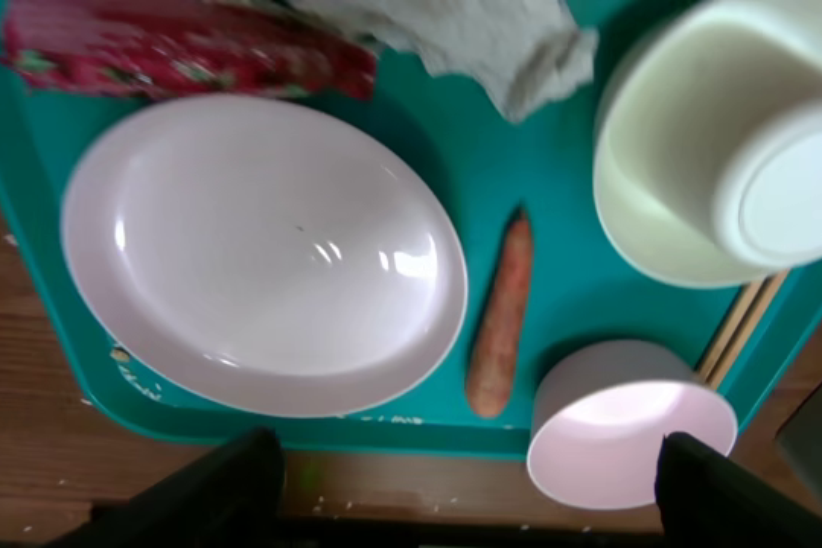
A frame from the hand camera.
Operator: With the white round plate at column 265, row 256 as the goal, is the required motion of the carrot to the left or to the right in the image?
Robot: left
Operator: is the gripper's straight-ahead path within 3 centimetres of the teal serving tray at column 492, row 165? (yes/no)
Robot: yes
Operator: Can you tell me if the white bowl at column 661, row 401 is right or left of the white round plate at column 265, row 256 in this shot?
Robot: right
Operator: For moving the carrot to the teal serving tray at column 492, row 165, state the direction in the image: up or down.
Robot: up
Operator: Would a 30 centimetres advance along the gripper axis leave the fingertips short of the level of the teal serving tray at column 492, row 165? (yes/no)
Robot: no
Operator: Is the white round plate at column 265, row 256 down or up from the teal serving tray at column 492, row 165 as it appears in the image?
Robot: down
